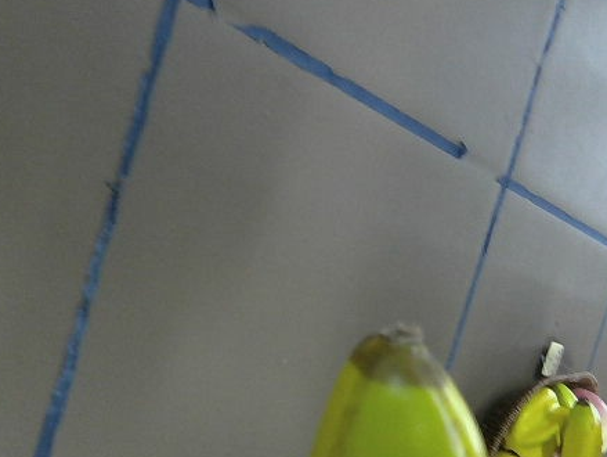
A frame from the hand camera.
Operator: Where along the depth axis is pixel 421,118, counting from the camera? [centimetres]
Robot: 51.0cm
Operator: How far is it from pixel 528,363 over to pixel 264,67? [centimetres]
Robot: 53.9cm
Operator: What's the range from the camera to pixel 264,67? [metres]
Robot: 0.394m
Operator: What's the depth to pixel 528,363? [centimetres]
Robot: 76.2cm
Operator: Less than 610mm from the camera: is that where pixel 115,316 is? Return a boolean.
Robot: true
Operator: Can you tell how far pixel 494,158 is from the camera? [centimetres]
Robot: 60.3cm
